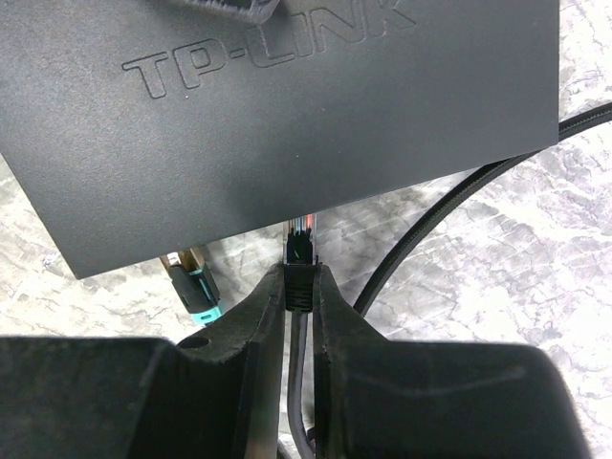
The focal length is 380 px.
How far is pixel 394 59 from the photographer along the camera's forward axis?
0.103 m

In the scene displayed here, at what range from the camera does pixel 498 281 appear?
166 millimetres

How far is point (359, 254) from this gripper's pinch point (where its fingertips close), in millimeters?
25

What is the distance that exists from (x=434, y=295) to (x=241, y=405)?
0.124 meters

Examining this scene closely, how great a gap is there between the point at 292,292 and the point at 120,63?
0.292 feet

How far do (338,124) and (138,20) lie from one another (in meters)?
0.057

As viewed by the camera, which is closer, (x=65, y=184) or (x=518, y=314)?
(x=65, y=184)

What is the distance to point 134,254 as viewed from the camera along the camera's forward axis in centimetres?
11.6

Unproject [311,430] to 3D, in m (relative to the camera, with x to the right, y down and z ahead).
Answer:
(-0.001, 0.101, 0.186)

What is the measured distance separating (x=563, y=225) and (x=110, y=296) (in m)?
0.190

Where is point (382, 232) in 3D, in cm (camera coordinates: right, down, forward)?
(2.7, 0.2, 15.1)

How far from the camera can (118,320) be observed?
15.3cm

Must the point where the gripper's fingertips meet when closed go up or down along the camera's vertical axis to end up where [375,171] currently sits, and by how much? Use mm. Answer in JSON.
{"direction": "up", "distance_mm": 36}

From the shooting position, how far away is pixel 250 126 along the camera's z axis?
105 millimetres

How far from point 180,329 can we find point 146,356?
134 millimetres

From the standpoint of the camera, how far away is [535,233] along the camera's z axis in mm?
159

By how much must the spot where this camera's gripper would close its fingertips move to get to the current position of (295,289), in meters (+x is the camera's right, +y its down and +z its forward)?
(-0.001, 0.004, -0.011)

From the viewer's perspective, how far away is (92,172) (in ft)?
0.343

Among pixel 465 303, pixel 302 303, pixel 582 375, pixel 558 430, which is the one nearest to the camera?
pixel 558 430

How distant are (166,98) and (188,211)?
0.106 ft

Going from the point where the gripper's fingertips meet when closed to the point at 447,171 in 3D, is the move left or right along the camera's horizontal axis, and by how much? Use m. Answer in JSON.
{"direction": "right", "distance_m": 0.047}

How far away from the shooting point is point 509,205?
15.2cm

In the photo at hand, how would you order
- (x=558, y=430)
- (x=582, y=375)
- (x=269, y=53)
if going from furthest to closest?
(x=582, y=375), (x=269, y=53), (x=558, y=430)

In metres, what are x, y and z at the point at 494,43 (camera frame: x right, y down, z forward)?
(0.051, -0.052, 0.105)

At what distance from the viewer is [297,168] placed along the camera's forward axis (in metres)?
0.111

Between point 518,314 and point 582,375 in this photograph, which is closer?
point 518,314

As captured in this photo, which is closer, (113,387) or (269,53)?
(113,387)
